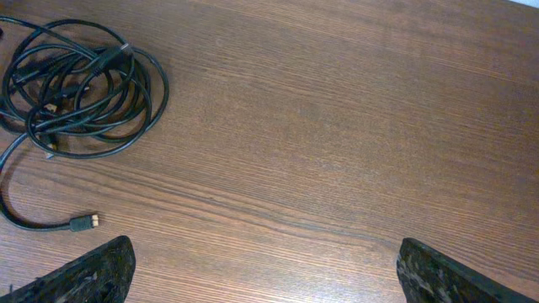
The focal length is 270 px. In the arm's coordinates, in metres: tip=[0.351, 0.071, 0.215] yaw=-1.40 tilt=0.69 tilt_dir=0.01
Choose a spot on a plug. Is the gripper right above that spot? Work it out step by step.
Plug: at (87, 222)
Spot straight below the gripper: (242, 230)
Offset right in the image ≈ -0.163 m
Offset up in the image ≈ 0.006 m
Image right, in the arm's axes = (cos(yaw), sin(yaw)) = (cos(-1.40), sin(-1.40)) = (0.170, -0.985)
Image up, in the arm's axes = (-sin(yaw), cos(yaw)) = (0.985, 0.170)
Move = offset right × image right + offset up × image up = -0.163 × (0.170, -0.985) + 0.006 × (0.985, 0.170) = (-0.022, 0.162) m
Goal = tip + move = (0.351, 0.071) + (-0.022, 0.162) = (0.329, 0.233) m
Distance to move = √((-0.022)² + 0.162²) = 0.163 m
Lined up (within 0.02 m)? 0.163 ≥ 0.02, so no
